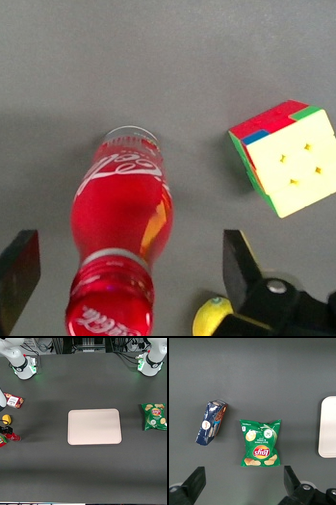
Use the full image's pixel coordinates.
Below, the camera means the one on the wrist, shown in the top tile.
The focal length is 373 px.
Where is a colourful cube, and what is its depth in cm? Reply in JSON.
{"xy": [292, 158], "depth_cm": 24.1}
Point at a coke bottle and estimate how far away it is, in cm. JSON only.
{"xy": [121, 244], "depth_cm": 14.1}
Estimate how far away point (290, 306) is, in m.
0.090
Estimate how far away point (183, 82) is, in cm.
28.0
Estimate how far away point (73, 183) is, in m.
0.288
